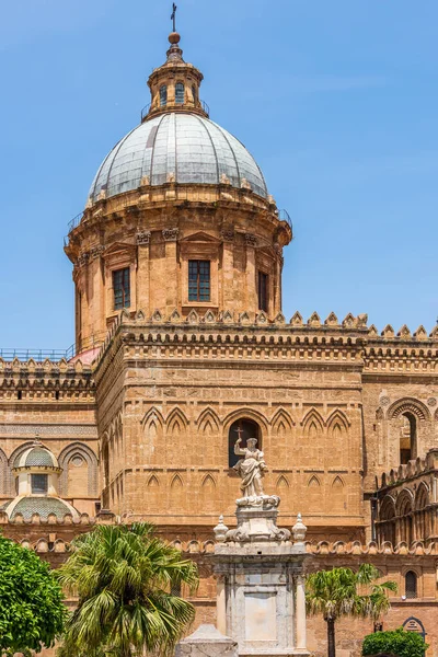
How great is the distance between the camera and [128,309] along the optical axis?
5809cm

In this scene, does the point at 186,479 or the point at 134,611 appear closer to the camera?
the point at 134,611

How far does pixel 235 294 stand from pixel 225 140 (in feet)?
24.6

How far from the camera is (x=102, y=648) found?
103ft

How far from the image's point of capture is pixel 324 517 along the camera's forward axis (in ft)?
164

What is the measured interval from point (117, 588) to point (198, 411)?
1958cm

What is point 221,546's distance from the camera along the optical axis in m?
28.9

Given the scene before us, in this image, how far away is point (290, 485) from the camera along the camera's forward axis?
5034 cm

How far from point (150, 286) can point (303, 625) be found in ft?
98.7

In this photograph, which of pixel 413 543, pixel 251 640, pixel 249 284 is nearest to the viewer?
pixel 251 640

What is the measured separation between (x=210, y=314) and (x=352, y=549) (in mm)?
10105

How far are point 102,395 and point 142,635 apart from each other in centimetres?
2613

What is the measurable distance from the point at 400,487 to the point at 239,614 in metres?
24.0

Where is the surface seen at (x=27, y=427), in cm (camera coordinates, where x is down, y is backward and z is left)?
(397, -5697, 765)

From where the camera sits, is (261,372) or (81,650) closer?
(81,650)

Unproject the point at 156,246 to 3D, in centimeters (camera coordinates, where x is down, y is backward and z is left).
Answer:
(-332, -5784, 256)

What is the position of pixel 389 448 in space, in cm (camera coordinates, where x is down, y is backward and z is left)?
(462, -5484, -657)

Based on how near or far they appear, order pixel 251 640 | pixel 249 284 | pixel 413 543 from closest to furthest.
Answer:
pixel 251 640 < pixel 413 543 < pixel 249 284

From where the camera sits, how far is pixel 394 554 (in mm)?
46594

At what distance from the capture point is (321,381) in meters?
51.1

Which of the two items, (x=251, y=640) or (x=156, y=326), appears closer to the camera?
(x=251, y=640)

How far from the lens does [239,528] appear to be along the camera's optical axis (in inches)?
1154

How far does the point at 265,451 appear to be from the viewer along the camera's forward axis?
5038cm
